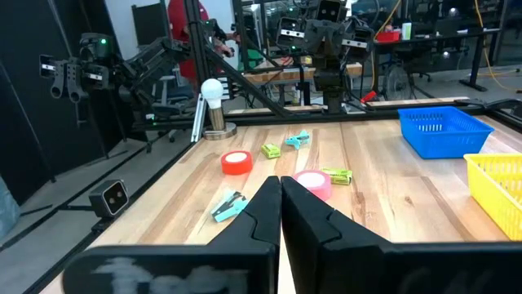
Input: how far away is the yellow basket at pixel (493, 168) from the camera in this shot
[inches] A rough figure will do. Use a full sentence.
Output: Looking through the camera, the yellow basket at pixel (493, 168) is about 14 inches away.
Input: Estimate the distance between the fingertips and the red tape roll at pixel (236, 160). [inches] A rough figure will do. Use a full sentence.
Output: The distance separating the red tape roll at pixel (236, 160) from the fingertips is 16 inches.
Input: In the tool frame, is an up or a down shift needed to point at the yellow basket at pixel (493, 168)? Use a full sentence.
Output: In the tool frame, pointing straight at the yellow basket at pixel (493, 168) requires the gripper to move down.
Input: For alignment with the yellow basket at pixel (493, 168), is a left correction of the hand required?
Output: no
